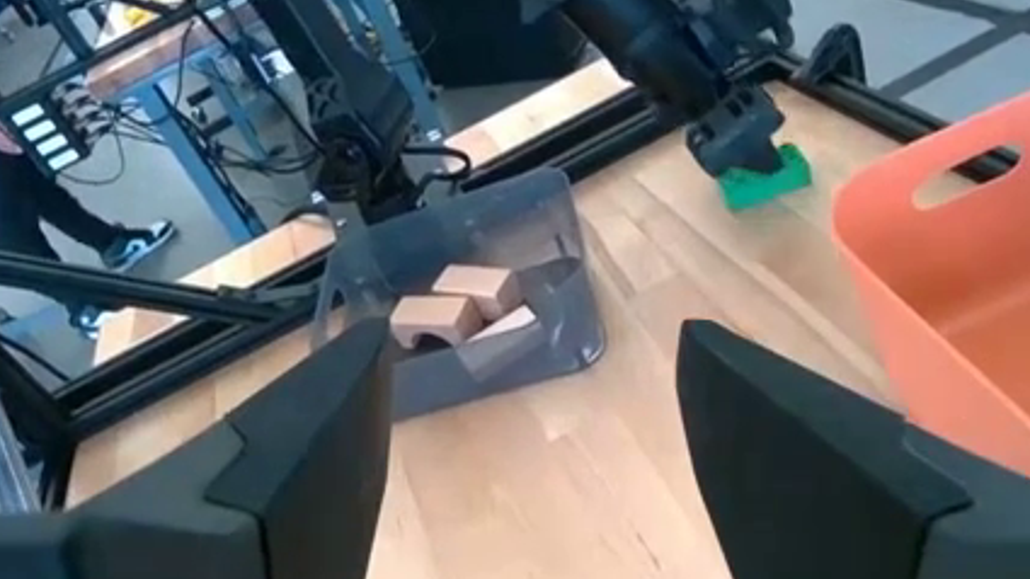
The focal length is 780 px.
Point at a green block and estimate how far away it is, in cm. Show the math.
Pixel: (750, 187)
Edge pixels: (724, 200), (805, 161)
Span in pixels = sqrt((805 - 724)**2 + (200 - 161)**2) = 90 px
Actual span ~ 6.4 cm
Distance from the camera = focal length * actual span / span in pixels = 780 * 6.4 / 90 = 55.5 cm
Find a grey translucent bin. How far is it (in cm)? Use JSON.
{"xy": [507, 224], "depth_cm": 63.4}
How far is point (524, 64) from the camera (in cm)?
257.1
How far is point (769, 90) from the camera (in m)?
0.685
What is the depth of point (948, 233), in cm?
42.4
